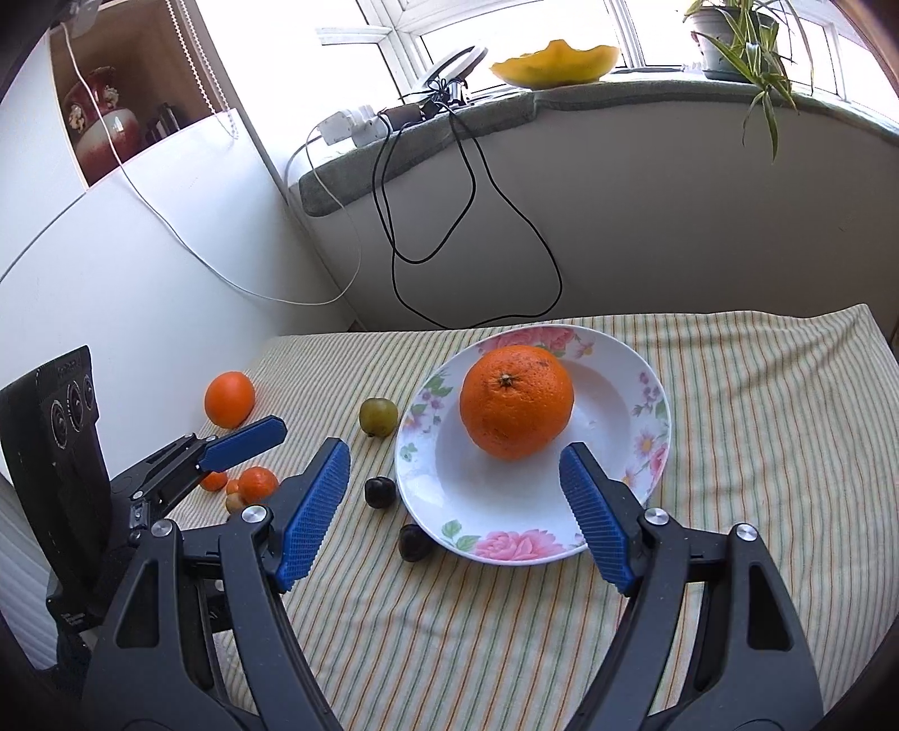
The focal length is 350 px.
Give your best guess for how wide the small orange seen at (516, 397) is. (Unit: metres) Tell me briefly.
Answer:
roughly 0.070 metres
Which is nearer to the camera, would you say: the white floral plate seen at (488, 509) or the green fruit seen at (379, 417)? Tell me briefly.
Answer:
The white floral plate, by the look of it.
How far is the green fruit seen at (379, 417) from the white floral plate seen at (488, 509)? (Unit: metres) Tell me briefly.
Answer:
I get 0.119 metres.
